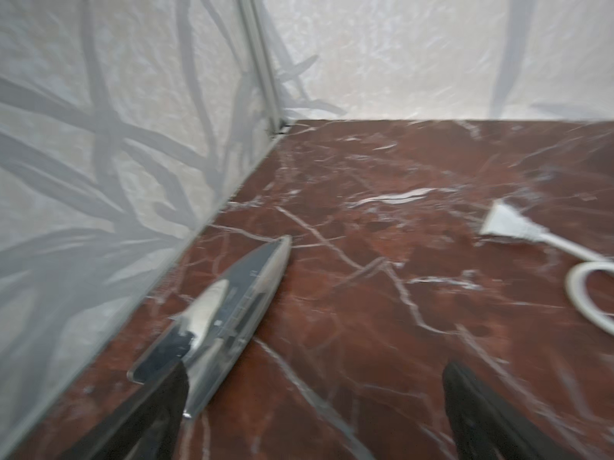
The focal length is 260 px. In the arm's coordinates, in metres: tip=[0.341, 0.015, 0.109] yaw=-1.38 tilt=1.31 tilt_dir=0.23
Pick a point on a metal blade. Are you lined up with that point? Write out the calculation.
Metal blade: at (243, 294)
Going straight down, the gripper lands at: (337, 440)
Error right in the image ~ -0.074 m
Error up in the image ~ 0.096 m
Image right, in the arm's axes = (cos(yaw), sin(yaw)) = (cos(-1.38), sin(-1.38)) = (0.190, -0.982)
Image up, in the arm's axes = (-sin(yaw), cos(yaw)) = (0.982, 0.190)
Move = error right * image right + error up * image up = -0.074 * (0.190, -0.982) + 0.096 * (0.982, 0.190) = (0.080, 0.091) m
Goal = tip + move = (0.341, 0.015) + (0.080, 0.091) = (0.421, 0.106) m
Distance to move = sqrt(0.080**2 + 0.091**2) = 0.121 m
Lined up (within 0.02 m)? 0.121 >= 0.02, so no
